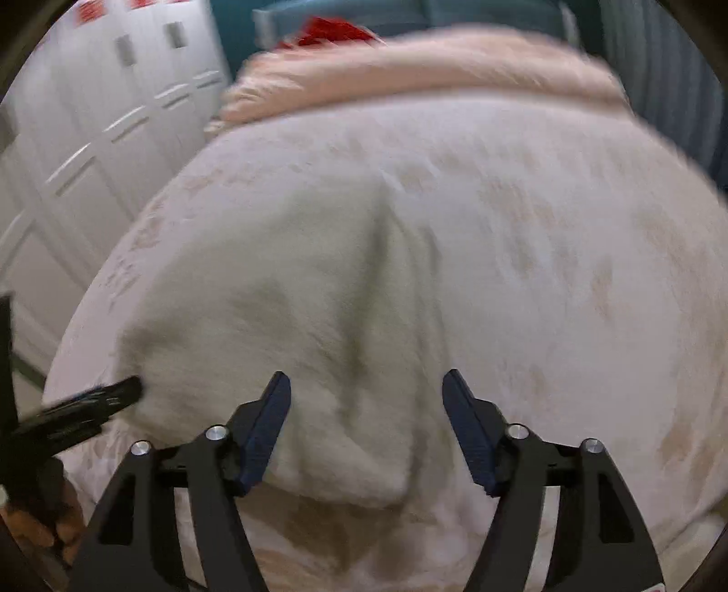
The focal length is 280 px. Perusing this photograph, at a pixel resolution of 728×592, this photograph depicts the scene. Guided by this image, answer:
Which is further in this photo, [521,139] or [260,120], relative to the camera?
[260,120]

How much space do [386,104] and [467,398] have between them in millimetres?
762

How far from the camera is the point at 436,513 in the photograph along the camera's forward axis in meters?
0.128

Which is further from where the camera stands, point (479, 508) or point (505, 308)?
point (505, 308)

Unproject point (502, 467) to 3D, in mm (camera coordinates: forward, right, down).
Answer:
(63, 38, 45)

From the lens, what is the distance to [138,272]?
1.071ft

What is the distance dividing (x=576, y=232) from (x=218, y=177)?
597mm

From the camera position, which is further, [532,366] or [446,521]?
[532,366]

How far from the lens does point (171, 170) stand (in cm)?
108.8

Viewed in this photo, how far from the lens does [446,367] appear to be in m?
0.175

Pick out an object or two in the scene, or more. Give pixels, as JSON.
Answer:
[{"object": "teal wall", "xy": [231, 32]}, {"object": "plain peach-pink blanket", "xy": [433, 63]}]

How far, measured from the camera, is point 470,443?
0.081m

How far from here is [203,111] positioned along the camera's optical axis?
47.53 inches

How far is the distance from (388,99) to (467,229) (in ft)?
2.104

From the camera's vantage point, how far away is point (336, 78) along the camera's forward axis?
0.630 m

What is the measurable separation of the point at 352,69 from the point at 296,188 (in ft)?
1.923

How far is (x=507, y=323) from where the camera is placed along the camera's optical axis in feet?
0.606

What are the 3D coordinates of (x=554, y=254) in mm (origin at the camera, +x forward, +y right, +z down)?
(213, 172, -47)
